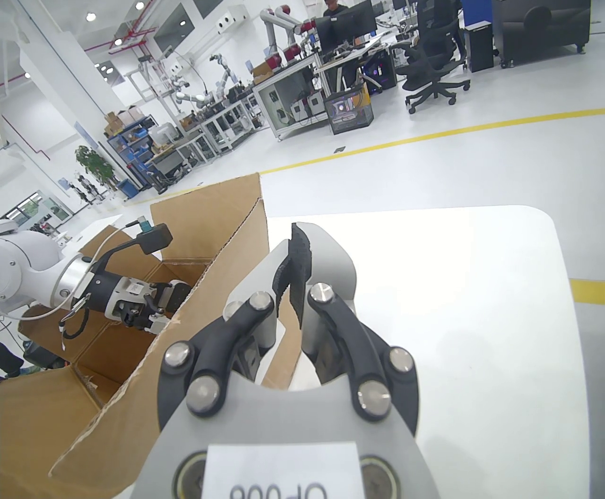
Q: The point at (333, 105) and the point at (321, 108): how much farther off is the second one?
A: about 1.5 ft
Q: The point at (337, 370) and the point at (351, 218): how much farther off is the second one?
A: about 1.6 ft
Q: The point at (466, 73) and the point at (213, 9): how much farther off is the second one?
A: about 8.3 ft
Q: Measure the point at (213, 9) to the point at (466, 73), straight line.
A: about 19.5 ft
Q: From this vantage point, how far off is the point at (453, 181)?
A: about 4.6 ft
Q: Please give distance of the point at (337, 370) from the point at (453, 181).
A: about 5.6 ft
